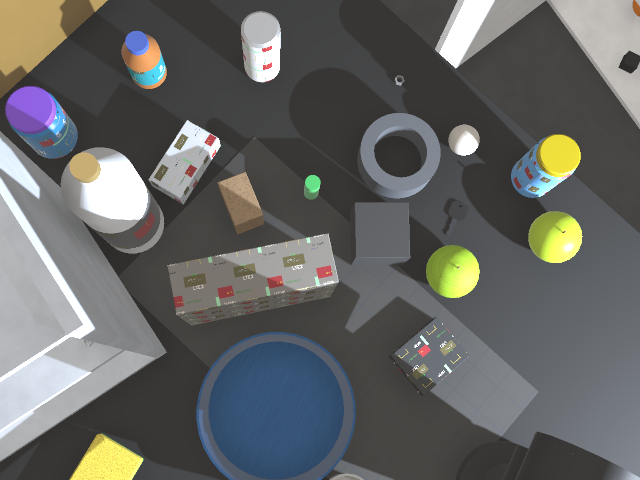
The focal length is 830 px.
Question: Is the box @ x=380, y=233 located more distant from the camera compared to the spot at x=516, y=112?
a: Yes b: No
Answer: b

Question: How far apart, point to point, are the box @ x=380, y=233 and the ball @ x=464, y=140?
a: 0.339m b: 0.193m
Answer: b

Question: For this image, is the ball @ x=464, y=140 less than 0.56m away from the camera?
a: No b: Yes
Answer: a

